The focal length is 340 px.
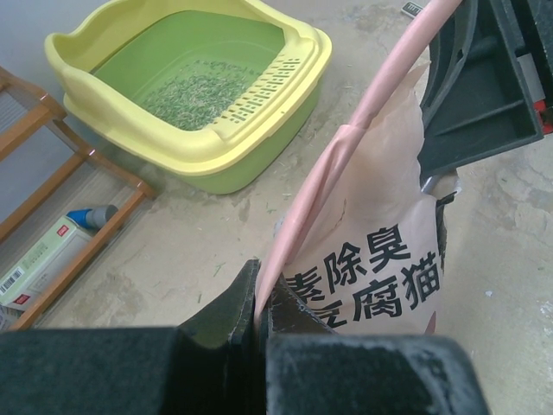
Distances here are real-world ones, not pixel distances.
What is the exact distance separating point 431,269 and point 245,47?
50.6cm

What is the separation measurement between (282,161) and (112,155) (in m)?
0.283

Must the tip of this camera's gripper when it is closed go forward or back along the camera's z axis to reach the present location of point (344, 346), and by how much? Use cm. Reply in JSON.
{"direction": "back", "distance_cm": 11.5}

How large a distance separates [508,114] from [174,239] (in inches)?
14.54

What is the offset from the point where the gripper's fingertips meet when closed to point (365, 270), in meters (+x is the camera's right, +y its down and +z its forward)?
(0.051, 0.005, 0.019)

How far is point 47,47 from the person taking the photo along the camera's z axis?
431 mm

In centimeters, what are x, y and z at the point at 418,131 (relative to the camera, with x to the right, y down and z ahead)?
(6.1, -3.5, 14.9)

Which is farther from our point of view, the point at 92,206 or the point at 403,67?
the point at 92,206

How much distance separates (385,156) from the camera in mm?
143

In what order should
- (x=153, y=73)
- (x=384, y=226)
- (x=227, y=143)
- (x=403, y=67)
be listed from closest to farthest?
(x=403, y=67)
(x=384, y=226)
(x=227, y=143)
(x=153, y=73)

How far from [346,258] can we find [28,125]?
365mm

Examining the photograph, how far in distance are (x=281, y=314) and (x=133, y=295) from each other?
0.368 meters

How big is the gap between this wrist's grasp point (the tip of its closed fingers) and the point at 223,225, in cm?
28.3

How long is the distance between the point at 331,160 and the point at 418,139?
0.068 m

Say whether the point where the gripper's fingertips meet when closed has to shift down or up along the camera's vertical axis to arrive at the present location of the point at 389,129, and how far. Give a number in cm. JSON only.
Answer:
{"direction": "up", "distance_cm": 5.8}

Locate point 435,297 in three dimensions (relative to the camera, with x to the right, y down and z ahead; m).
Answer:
(0.088, 0.050, 0.190)

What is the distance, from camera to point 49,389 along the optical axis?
0.099 feet

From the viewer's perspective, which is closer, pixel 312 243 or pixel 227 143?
pixel 312 243

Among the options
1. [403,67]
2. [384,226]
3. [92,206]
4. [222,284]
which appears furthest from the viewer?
[92,206]

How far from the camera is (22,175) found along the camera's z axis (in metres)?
0.514

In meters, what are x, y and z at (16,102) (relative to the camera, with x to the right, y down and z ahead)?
(-0.340, -0.139, 0.428)

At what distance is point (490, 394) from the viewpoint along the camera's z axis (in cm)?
27.5

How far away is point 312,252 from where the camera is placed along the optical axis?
14.5cm

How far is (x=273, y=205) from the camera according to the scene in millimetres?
422

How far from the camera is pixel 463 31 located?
197 millimetres

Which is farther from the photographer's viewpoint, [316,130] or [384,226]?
[316,130]

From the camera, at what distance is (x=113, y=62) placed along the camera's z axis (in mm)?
550
